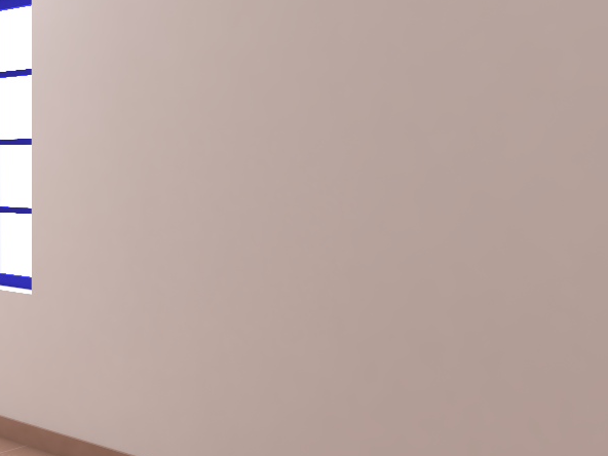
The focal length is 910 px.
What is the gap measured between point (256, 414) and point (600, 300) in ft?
4.44

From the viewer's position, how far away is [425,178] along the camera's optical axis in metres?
2.96

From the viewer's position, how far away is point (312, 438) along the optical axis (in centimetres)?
328

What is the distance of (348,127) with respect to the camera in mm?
3121

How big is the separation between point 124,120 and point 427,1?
144 cm

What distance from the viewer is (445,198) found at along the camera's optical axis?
2928 millimetres

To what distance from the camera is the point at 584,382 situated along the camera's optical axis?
2708 mm

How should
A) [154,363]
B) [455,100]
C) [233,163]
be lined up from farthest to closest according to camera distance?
[154,363] > [233,163] > [455,100]

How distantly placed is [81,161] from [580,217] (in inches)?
85.5

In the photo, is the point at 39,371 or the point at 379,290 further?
the point at 39,371

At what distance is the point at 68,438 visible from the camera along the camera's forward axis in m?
4.05

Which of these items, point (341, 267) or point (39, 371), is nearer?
point (341, 267)

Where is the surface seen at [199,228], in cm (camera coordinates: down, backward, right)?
(0, -354, -41)

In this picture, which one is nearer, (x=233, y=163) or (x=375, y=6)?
(x=375, y=6)

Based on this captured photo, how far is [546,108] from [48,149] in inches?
90.3

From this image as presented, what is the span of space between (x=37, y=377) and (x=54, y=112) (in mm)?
1229

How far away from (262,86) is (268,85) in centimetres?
3

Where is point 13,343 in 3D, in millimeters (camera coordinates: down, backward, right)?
(551, -4269, -1379)

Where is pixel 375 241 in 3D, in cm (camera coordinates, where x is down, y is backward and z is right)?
(5, -308, 24)

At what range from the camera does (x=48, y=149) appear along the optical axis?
4.05 metres

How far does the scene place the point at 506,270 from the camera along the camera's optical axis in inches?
111

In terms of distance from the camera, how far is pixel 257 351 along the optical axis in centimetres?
340

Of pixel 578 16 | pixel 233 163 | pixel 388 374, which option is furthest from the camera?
pixel 233 163
